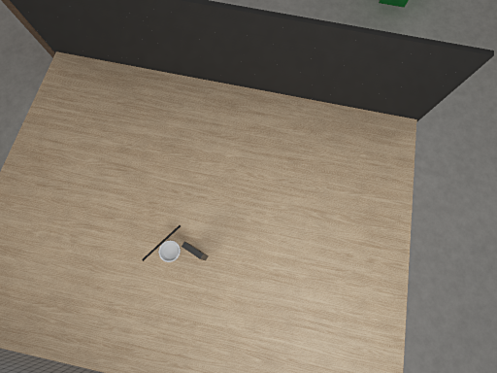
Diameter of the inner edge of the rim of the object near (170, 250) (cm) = 7
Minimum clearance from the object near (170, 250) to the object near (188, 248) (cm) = 3
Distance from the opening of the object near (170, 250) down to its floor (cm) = 2
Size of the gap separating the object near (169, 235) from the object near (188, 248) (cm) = 8
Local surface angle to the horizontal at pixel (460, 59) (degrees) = 90
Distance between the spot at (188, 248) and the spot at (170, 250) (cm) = 17
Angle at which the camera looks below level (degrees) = 74
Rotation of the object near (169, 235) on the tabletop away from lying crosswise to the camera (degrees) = 44
